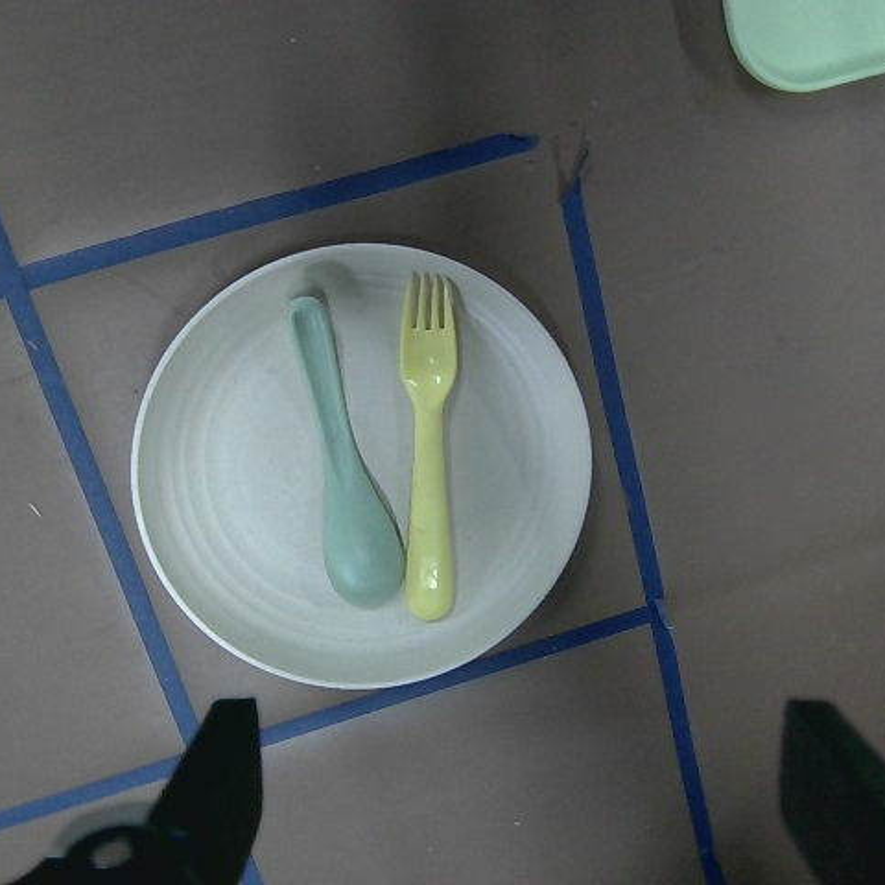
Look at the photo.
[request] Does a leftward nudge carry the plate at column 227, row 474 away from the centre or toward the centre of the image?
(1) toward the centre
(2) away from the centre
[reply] (2)
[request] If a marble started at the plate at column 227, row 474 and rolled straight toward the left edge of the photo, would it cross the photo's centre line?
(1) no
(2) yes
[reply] (1)
